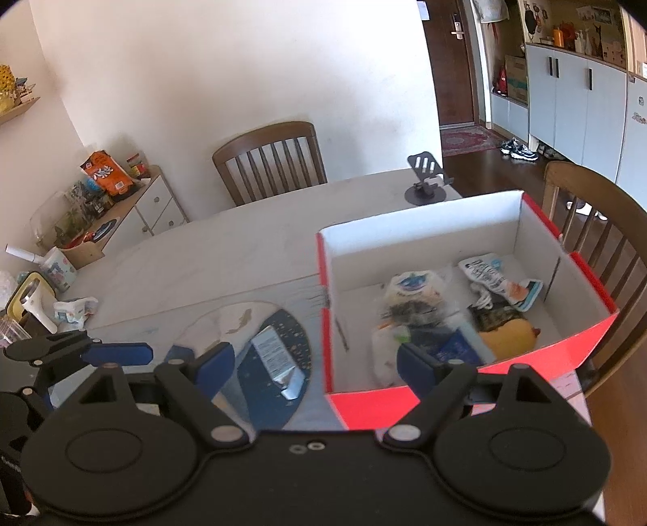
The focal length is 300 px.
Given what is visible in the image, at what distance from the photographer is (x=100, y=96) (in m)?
0.885

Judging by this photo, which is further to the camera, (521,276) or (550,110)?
(550,110)

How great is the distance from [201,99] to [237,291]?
3.151ft

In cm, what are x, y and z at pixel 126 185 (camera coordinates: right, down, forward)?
(-77.3, -37.3, 102.0)

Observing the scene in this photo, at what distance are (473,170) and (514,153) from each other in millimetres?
452

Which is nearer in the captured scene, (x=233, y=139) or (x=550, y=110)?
(x=233, y=139)

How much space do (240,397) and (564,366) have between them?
0.365 m

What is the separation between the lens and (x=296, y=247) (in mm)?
519

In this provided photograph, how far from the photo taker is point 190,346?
421 mm

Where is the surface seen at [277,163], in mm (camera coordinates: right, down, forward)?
(-163, -481, 1214)

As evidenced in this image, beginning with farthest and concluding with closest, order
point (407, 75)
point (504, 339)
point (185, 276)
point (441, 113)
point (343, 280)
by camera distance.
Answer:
point (441, 113), point (407, 75), point (185, 276), point (343, 280), point (504, 339)

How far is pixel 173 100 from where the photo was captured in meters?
0.980

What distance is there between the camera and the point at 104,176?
96.0cm

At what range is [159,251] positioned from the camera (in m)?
0.661

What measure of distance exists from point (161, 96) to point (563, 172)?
1374mm

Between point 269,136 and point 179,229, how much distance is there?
0.620 meters

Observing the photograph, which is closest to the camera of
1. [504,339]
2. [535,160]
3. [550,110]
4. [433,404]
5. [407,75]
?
[433,404]

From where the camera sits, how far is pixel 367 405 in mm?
214

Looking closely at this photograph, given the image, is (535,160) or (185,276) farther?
(535,160)

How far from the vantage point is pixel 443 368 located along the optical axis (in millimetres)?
94

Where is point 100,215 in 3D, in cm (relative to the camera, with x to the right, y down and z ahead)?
(-89.1, -25.6, 100.0)

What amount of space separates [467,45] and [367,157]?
204.7cm

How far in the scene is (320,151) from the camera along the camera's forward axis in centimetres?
121.2
